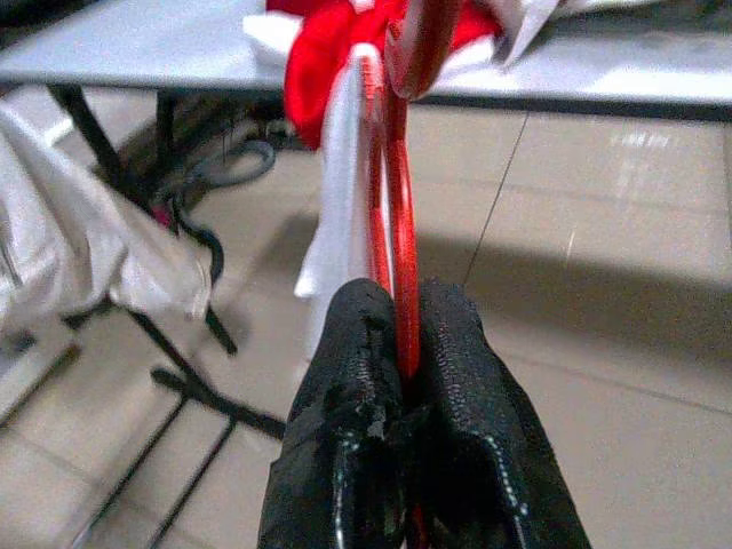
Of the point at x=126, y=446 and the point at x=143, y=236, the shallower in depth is the point at x=143, y=236.
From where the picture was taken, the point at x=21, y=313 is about 575 mm away.
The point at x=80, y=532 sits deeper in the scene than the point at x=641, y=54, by 576 mm.
